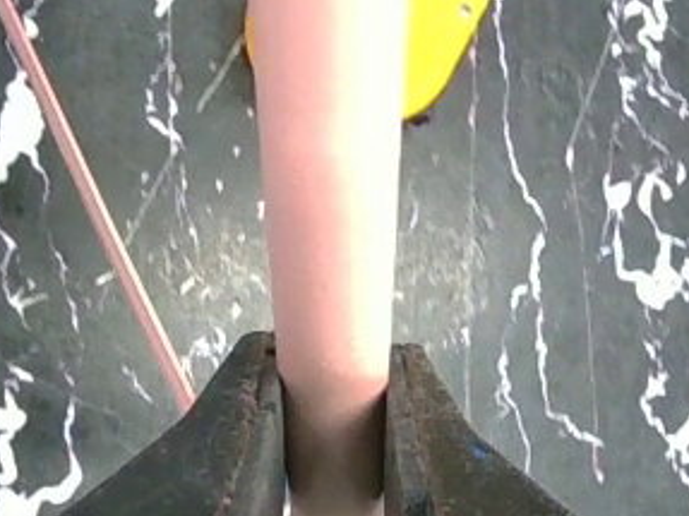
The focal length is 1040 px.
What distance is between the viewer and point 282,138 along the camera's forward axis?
0.330ft

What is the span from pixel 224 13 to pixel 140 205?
0.06 metres

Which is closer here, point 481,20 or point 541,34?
point 481,20

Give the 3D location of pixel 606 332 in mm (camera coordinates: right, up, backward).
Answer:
(78, -22, -310)

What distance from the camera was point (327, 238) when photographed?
0.11m

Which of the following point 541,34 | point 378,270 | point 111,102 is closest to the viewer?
point 378,270

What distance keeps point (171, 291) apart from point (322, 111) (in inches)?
7.11

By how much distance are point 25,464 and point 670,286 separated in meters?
0.19

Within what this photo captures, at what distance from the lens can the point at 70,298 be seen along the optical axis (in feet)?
0.86

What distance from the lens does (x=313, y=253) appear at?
0.355ft

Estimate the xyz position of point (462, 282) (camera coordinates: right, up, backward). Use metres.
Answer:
(0.034, -0.007, -0.296)

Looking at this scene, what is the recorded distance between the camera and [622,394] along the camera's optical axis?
310 mm

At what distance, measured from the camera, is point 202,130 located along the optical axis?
276 millimetres

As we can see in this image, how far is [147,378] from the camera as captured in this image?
0.27 meters

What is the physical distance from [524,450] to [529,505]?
0.715ft

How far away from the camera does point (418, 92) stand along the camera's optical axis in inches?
10.80

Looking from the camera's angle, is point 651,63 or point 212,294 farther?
point 651,63

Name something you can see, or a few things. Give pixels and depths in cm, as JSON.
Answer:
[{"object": "pink leg", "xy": [325, 13], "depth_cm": 8.9}]
